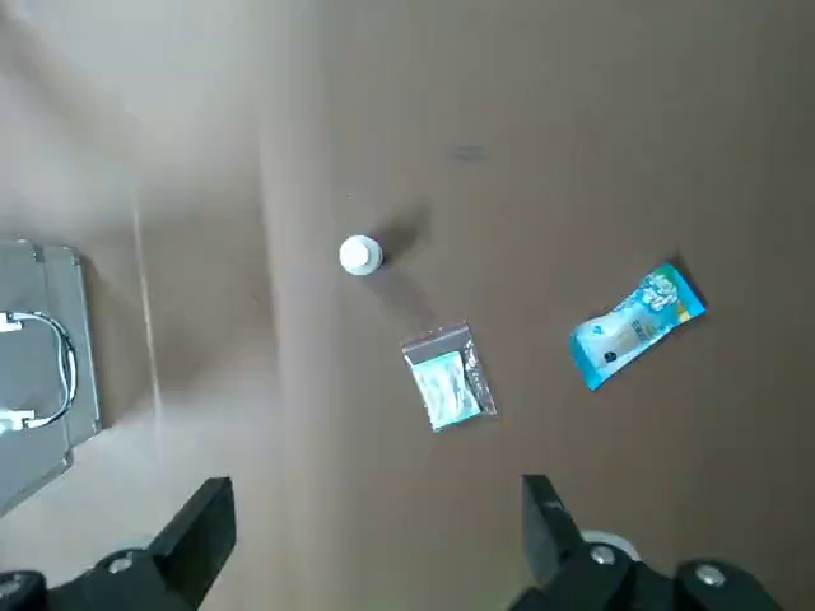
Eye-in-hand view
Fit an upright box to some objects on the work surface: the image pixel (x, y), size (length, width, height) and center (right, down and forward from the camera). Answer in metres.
- white bottle: [359, 255], [0.044, 0.044, 0.090], [-0.053, -0.058, 0.587] m

